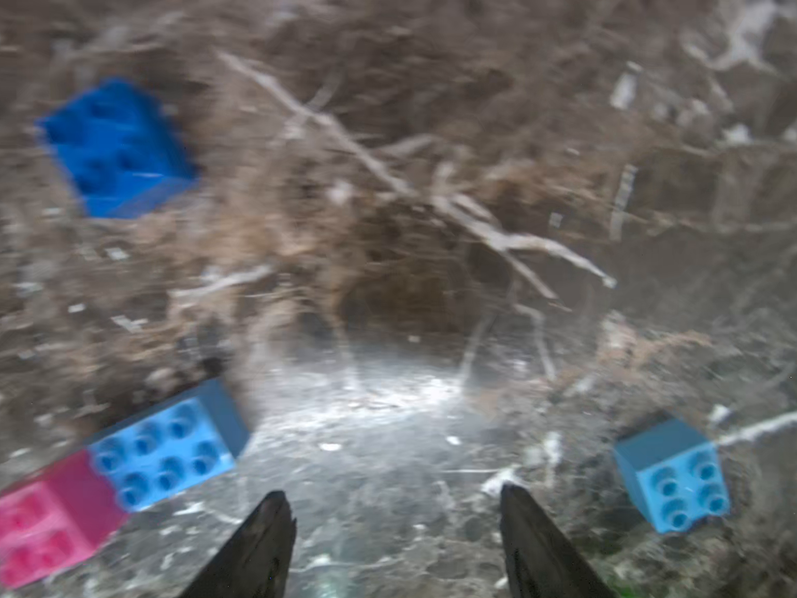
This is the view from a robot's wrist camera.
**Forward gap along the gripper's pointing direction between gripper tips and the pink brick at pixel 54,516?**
1.5 centimetres

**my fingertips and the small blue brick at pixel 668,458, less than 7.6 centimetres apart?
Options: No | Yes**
No

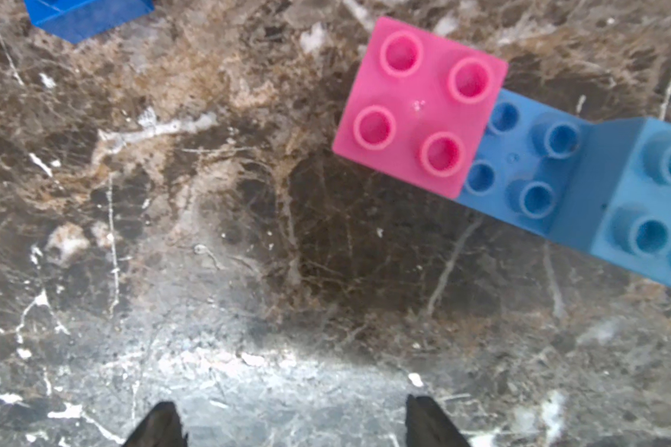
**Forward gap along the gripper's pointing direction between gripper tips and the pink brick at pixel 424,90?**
3.0 centimetres

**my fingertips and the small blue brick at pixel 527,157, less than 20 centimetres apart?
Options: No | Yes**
Yes

